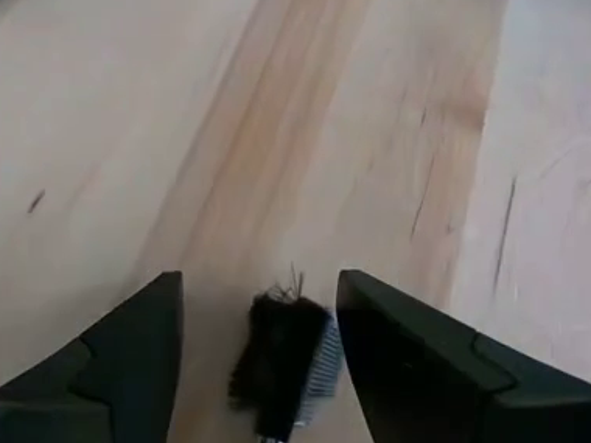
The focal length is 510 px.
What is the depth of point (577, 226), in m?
0.136
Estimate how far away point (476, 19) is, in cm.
16.3
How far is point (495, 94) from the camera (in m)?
0.151
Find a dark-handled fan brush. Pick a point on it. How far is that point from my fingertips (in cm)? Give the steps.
Where the fingertips would meet: at (273, 301), depth ~ 10.9 cm
Dark-handled fan brush: at (285, 373), depth ~ 10.7 cm
Ahead = object depth - fingertip depth = 10.7 - 10.9 = -0.2 cm
Right of the fingertips ~ 0.2 cm
Down from the fingertips ~ 1.5 cm
Total distance = sqrt(ahead**2 + right**2 + down**2) = sqrt((-0.2)**2 + 0.2**2 + 1.5**2) = 1.5 cm
